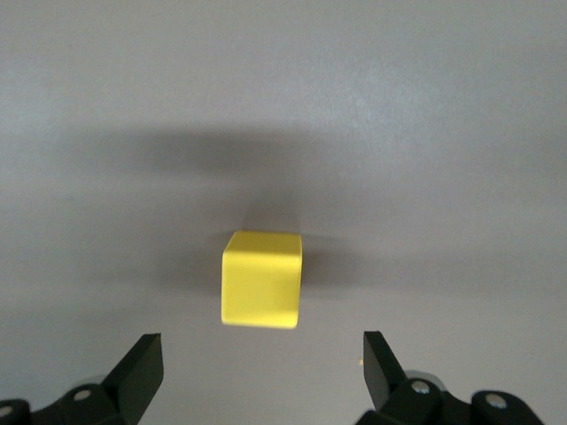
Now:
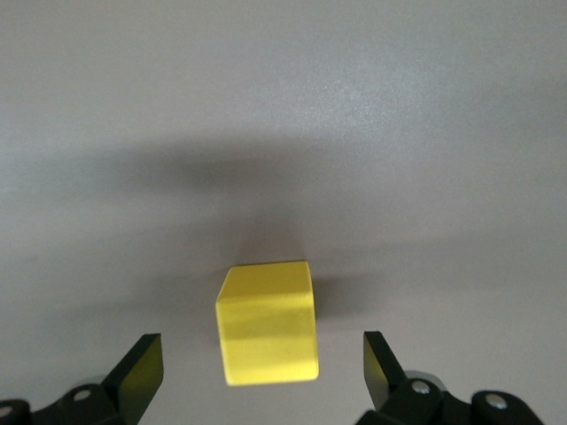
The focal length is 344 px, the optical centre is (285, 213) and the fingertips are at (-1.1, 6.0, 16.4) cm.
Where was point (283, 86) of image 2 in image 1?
[303, 85]
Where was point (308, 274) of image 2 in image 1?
[301, 243]
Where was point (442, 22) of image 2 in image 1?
[441, 53]
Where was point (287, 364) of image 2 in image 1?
[273, 312]
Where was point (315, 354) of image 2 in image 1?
[297, 307]
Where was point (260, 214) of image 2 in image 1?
[266, 190]
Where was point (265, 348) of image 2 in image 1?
[257, 297]
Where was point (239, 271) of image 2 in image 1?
[243, 234]
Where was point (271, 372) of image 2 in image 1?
[259, 317]
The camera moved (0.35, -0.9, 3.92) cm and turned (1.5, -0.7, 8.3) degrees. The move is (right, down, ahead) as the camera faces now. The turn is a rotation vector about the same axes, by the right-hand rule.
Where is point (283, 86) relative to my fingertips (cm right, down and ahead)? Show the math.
In image 1: (303, 85)
Lens distortion: small
Without the rotation = (303, 85) rotated by (-1.5, 0.7, -8.3) degrees = (289, 94)
Disparity in y = 94 - 86 = 8 px, too small to triangulate
Depth by eye ≈ 19.2 cm
Right of the camera = (x - centre x) × depth / focal length = (283 - 285) × 19.2 / 344 = -0.1 cm
Down from the camera = (y - centre y) × depth / focal length = (86 - 213) × 19.2 / 344 = -7.1 cm
From the fingertips = (right, down, depth) - fingertips = (-0.1, -7.1, 19.2) - (-1.1, 6.0, 16.4) = (1.0, -13.1, 2.8) cm
Between the fingers? no
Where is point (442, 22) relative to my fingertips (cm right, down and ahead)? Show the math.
In image 1: (441, 53)
Lens distortion: small
Without the rotation = (441, 53) rotated by (-1.5, 0.7, -8.3) degrees = (420, 42)
Disparity in x = 420 - 442 = -22 px
Pixels from centre = 420 - 285 = 135 px
Depth = (focal length × move right - pixels from centre × move ahead) / disparity = (344 × 0.35 - 135 × 3.92) / (-22) = (120.4 - 529.2) / (-22) = -408.8 / (-22) = 18.6 cm
Right of the camera ≈ 8.6 cm
Down from the camera ≈ -10.5 cm
From the fingertips = (right, down, depth) - fingertips = (8.6, -10.5, 18.6) - (-1.1, 6.0, 16.4) = (9.7, -16.5, 2.2) cm
Between the fingers? no
